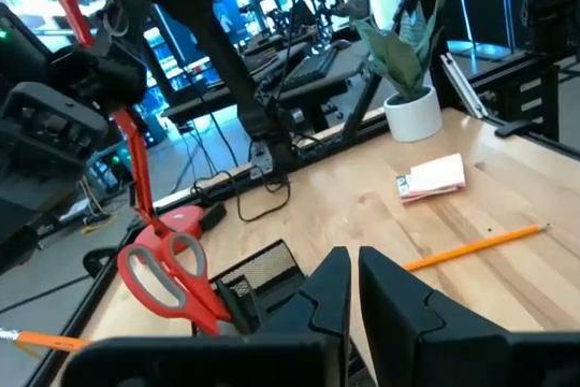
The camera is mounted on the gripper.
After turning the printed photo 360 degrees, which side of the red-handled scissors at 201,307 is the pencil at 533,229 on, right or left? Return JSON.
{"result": "right"}

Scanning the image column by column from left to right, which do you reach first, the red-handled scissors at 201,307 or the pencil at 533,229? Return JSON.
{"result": "the red-handled scissors"}

